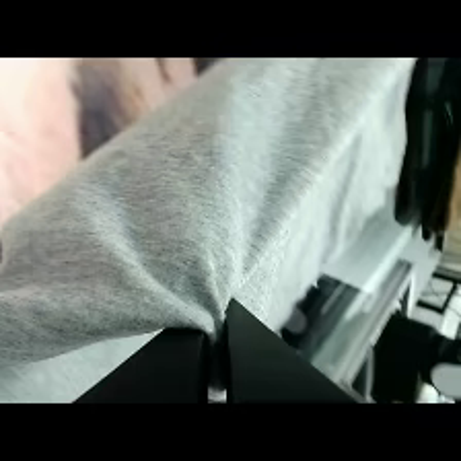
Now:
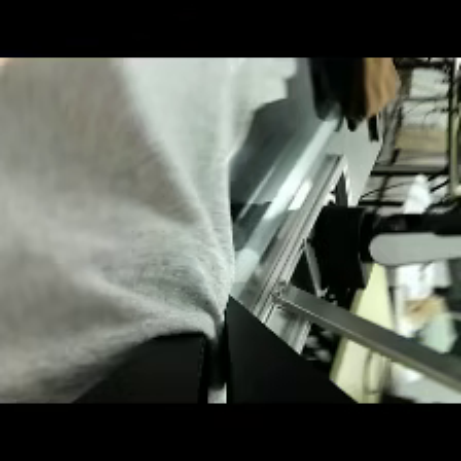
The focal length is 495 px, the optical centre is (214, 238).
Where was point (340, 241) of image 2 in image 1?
[401, 353]
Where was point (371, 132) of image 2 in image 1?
[437, 246]
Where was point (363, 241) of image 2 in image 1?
[423, 359]
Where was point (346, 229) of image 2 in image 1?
[410, 343]
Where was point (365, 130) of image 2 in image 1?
[433, 243]
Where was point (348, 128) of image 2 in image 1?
[423, 241]
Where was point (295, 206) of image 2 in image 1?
[365, 309]
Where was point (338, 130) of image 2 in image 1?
[414, 242]
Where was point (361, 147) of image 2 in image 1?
[426, 258]
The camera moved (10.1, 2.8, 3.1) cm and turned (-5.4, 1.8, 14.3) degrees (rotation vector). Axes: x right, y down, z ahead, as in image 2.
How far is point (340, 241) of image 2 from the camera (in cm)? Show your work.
Same point in image 1: (401, 353)
Lens distortion: small
With the camera's turn undone = (401, 353) rotated by (5.4, -1.8, -14.3) degrees = (398, 258)
Disparity in x = 398 - 340 = 58 px
Pixels from centre = 398 - 214 = 184 px
Depth = (focal length * move right - pixels from centre * move ahead) / disparity = (495 * 10.1 - 184 * 3.1) / 58 = (4999.5 - 570.4) / 58 = 4429.1 / 58 = 76.4 cm
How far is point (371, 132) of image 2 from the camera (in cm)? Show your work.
Same point in image 1: (437, 246)
Lens distortion: small
With the camera's turn undone = (437, 246) rotated by (5.4, -1.8, -14.3) degrees = (410, 147)
Disparity in x = 410 - 371 = 39 px
Pixels from centre = 410 - 214 = 196 px
Depth = (focal length * move right - pixels from centre * move ahead) / disparity = (495 * 10.1 - 196 * 3.1) / 39 = (4999.5 - 607.6) / 39 = 4391.9 / 39 = 112.6 cm
